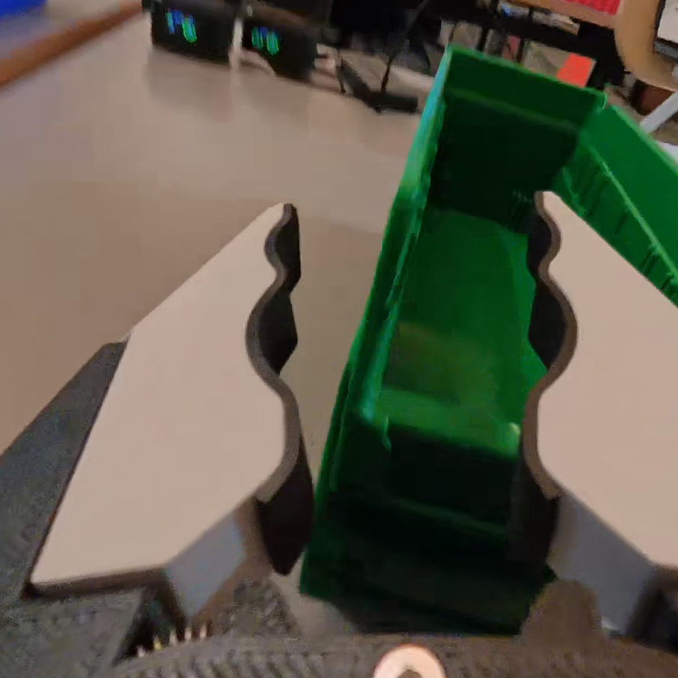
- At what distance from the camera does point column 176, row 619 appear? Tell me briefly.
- Depth: 70 millimetres.
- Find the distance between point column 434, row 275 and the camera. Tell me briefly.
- Somewhere near 329 millimetres.
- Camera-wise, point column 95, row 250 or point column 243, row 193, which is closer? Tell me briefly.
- That would be point column 95, row 250.
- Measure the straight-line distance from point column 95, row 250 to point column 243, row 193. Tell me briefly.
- ~117 millimetres
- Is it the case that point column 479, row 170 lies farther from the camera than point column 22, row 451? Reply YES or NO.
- YES
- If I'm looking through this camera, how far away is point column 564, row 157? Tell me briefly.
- 362 millimetres.
